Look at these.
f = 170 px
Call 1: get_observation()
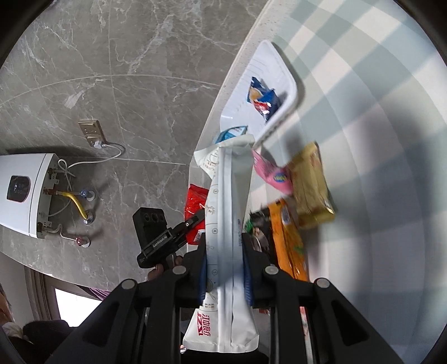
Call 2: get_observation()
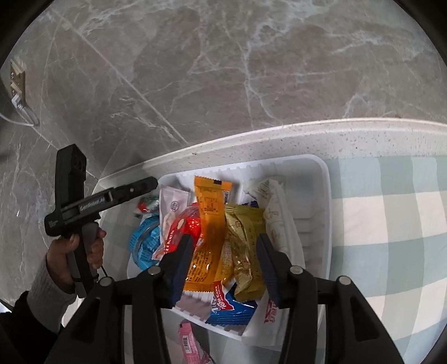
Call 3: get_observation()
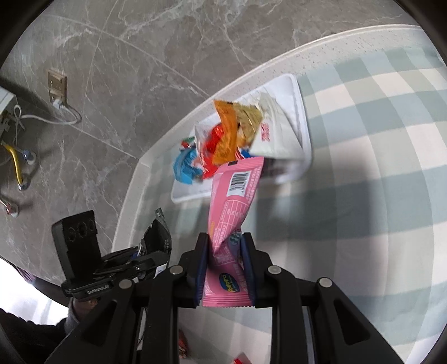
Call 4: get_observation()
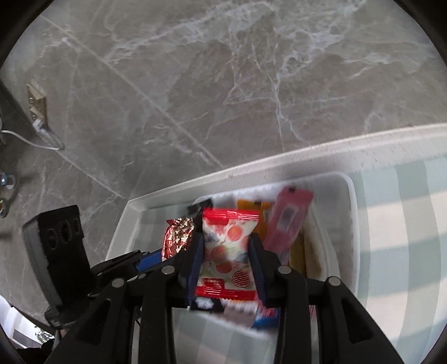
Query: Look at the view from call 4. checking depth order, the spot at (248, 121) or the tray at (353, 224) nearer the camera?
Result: The tray at (353, 224).
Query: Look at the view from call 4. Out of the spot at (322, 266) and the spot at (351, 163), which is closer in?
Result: The spot at (322, 266).
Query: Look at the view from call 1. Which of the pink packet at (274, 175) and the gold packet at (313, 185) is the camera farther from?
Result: The pink packet.
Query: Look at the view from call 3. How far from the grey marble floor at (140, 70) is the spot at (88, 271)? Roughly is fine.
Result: 38 centimetres.
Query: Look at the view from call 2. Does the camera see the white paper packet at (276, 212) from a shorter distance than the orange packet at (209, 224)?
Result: Yes.
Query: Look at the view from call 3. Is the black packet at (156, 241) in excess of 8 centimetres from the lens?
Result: Yes.
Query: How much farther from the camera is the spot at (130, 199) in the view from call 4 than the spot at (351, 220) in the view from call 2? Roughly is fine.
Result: 40 centimetres.
